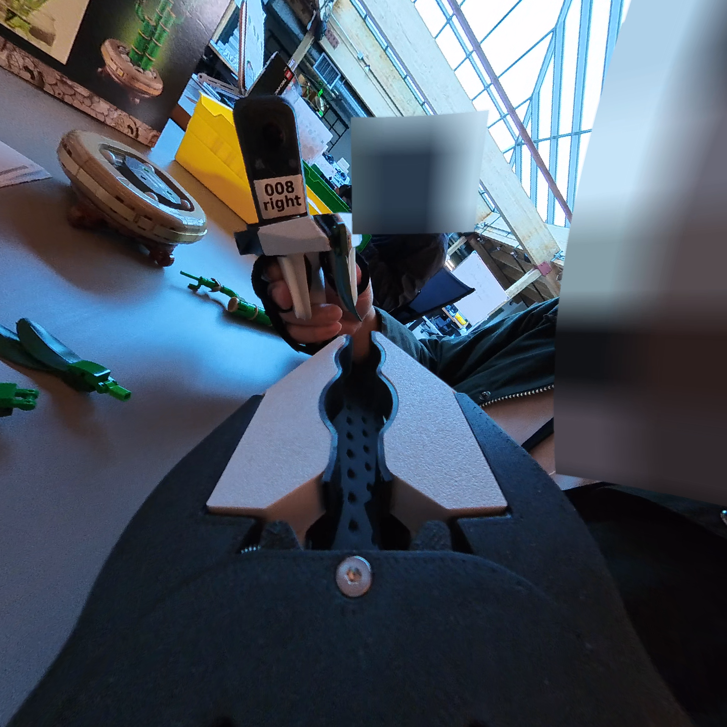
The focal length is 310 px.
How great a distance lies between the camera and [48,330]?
0.550ft

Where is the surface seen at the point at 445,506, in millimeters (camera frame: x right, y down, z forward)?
(17, 30, 64)

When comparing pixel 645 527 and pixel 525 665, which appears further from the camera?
pixel 645 527

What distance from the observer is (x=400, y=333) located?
1.186 ft

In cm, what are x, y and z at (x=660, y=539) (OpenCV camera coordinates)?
(18.5, 11.0, 19.0)

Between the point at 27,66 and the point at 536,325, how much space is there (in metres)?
0.61

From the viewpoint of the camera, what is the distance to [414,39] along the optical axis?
488.6 centimetres

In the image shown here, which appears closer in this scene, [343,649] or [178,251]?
[343,649]

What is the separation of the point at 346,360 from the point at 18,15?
472 mm

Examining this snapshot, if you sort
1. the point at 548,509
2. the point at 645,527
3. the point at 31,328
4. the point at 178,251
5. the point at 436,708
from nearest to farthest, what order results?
the point at 436,708, the point at 548,509, the point at 31,328, the point at 645,527, the point at 178,251

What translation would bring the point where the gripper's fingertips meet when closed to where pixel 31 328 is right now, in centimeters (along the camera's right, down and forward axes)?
(-16.7, -0.3, 0.1)

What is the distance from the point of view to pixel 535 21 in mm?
4835

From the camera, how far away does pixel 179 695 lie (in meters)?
0.04

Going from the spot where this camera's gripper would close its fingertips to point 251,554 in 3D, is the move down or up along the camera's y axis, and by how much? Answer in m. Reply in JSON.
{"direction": "down", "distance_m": 0.048}

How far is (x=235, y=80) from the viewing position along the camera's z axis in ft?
10.41

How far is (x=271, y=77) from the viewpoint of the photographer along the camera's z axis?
103.4 centimetres

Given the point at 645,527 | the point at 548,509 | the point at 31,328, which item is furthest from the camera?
the point at 645,527

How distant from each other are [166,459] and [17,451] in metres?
0.06

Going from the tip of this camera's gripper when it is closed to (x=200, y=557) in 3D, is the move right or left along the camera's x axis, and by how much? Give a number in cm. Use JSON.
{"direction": "left", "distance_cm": 3.0}

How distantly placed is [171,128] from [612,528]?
0.84 metres

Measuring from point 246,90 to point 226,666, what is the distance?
1.45 metres

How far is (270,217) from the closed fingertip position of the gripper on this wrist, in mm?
176

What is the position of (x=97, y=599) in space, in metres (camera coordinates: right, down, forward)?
(-0.045, 0.039, 0.051)

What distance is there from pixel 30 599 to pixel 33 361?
0.345 feet

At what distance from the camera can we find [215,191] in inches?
19.98

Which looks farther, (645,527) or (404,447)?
(645,527)

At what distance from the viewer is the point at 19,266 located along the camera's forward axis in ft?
0.59
